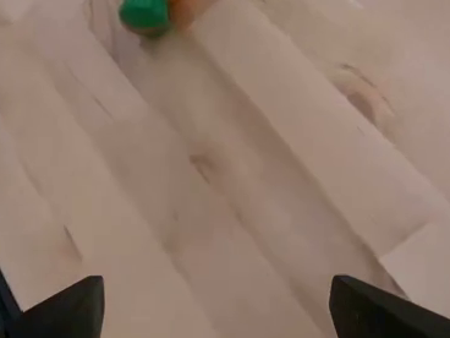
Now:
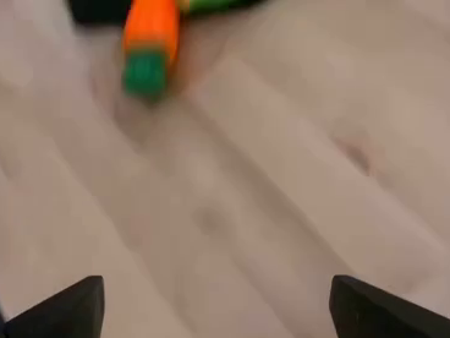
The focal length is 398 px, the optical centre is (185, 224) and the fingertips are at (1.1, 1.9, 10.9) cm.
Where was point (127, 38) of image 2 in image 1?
out of view
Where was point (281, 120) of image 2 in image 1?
[286, 61]
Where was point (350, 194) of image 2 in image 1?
[351, 142]
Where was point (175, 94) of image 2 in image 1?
[178, 29]
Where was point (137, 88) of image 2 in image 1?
[137, 22]
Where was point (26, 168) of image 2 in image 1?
[18, 103]
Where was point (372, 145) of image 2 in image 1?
[378, 92]
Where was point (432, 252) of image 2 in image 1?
[430, 204]
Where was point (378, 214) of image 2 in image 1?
[378, 164]
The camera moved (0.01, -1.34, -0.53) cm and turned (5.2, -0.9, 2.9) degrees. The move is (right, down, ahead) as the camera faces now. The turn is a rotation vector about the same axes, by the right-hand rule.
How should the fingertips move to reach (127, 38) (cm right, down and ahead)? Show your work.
In image 1: out of view, so can't triangulate
Depth ≈ 26.1 cm
Right of the camera = (x − centre x) × depth ÷ focal length = (127 − 185) × 26.1 ÷ 398 = -3.8 cm
Down from the camera = (y − centre y) × depth ÷ focal length = (38 − 224) × 26.1 ÷ 398 = -12.2 cm
Offset = (right, down, depth) − fingertips = (-3.8, -12.2, 26.1) − (1.1, 1.9, 10.9) = (-4.9, -14.1, 15.2) cm
Would the fingertips close on that exact spot? no
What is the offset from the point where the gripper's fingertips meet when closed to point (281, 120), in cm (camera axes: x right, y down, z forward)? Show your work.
In image 1: (286, 61)
Lens distortion: small
With the camera's turn undone = (286, 61) rotated by (-5.2, 0.9, -2.9) degrees = (282, 96)
Parallax in y = 96 − 120 = -24 px
Pixels from centre = 96 − 224 = -128 px
Depth = (focal length × move down − pixels from centre × move ahead) ÷ parallax = (398 × (-1.34) − (-128) × (-0.53)) ÷ (-24) = (-533.32 − 67.84) ÷ (-24) = -601.16 ÷ (-24) = 25.0 cm
Right of the camera = (x − centre x) × depth ÷ focal length = (281 − 185) × 25.0 ÷ 398 = 6.0 cm
Down from the camera = (y − centre y) × depth ÷ focal length = (120 − 224) × 25.0 ÷ 398 = -6.5 cm
Offset = (right, down, depth) − fingertips = (6.0, -6.5, 25.0) − (1.1, 1.9, 10.9) = (4.9, -8.4, 14.1) cm
Would the fingertips close on that exact spot? no
